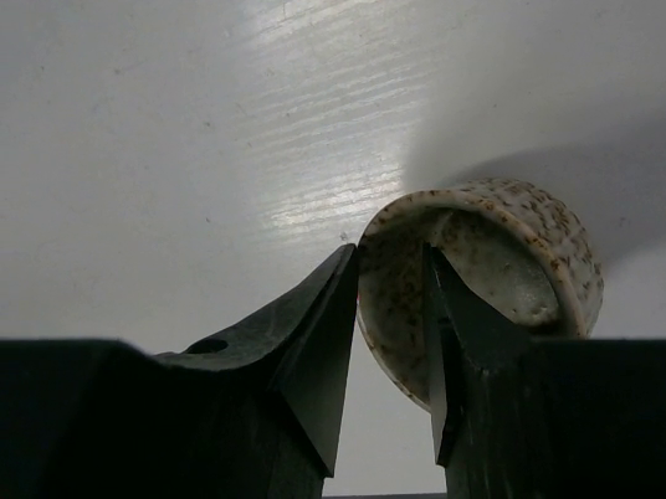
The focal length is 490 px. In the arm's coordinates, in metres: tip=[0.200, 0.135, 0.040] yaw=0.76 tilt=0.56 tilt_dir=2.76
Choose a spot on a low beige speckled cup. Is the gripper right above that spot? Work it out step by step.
Low beige speckled cup: at (491, 241)
Spot straight below the gripper: (392, 253)
Offset right in the image ≈ 0.028 m
Offset up in the image ≈ -0.004 m
Image right, in the arm's axes = (cos(yaw), sin(yaw)) = (cos(0.76), sin(0.76)) = (0.725, 0.689)
Image up, in the arm's axes = (-sin(yaw), cos(yaw)) = (-0.689, 0.725)
Move = offset right · image right + offset up · image up = 0.028 · (0.725, 0.689) + (-0.004) · (-0.689, 0.725) = (0.023, 0.016) m
Target = tip + move = (0.200, 0.135) + (0.023, 0.016) = (0.223, 0.151) m
Distance to move = √(0.023² + 0.016²) = 0.028 m
Lined up (within 0.02 m)? 0.028 ≥ 0.02, so no
